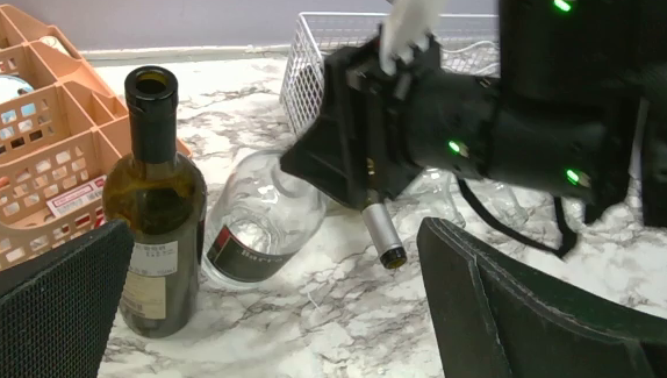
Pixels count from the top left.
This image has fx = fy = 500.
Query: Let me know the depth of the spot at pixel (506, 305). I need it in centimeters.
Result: 9.4
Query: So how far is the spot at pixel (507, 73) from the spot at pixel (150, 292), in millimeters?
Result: 306
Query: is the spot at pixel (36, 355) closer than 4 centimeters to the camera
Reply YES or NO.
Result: NO
